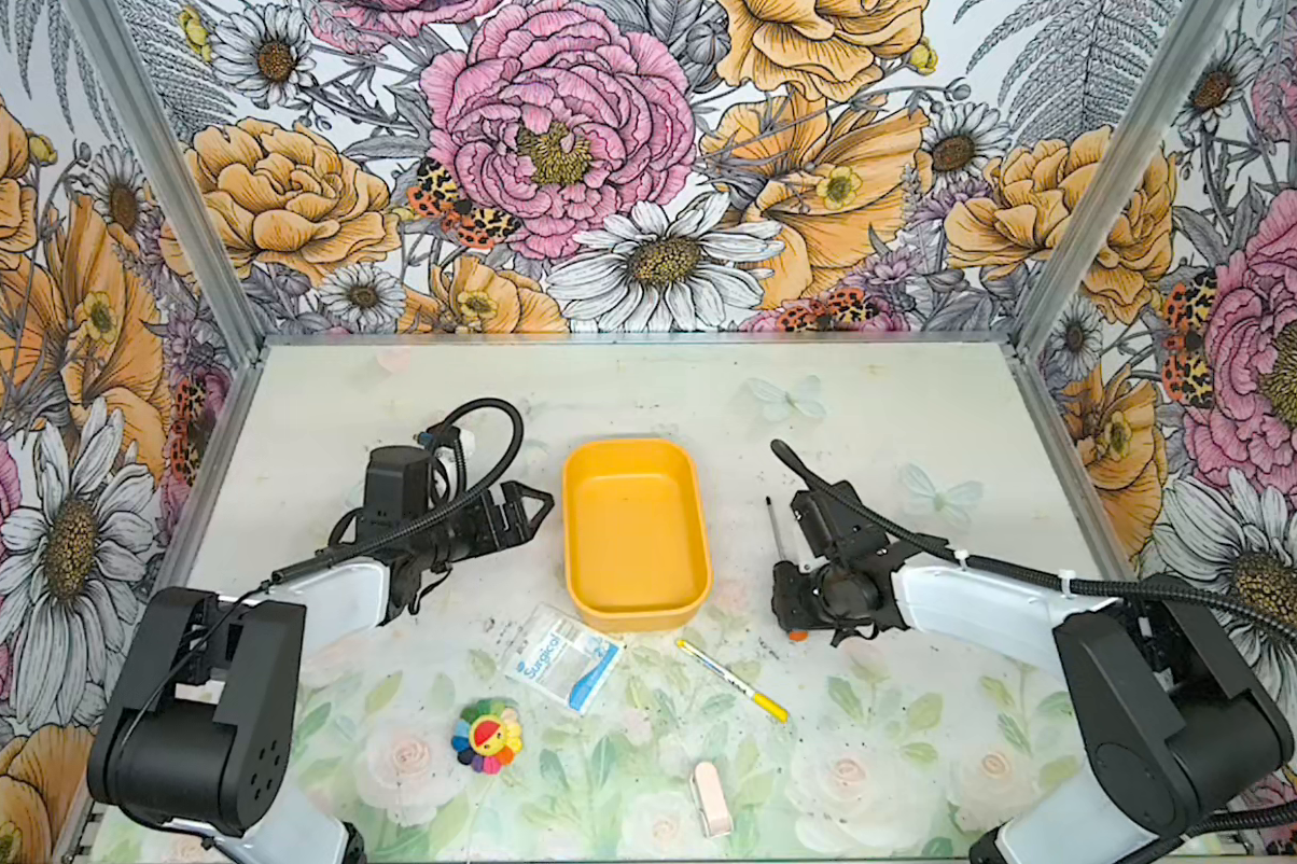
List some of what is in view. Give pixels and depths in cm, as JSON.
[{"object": "colourful round toy", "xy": [488, 735], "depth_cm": 84.9}, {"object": "pink eraser block", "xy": [716, 812], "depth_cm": 79.1}]
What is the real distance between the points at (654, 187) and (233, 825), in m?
0.861
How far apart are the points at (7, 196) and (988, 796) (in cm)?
112.7
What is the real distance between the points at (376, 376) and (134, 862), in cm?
65.2
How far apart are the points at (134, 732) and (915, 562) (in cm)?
56.0
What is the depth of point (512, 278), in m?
1.198
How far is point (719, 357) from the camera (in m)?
1.238
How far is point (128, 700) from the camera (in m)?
0.474
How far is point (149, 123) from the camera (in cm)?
97.4
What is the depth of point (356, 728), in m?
0.869
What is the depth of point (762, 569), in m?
0.995
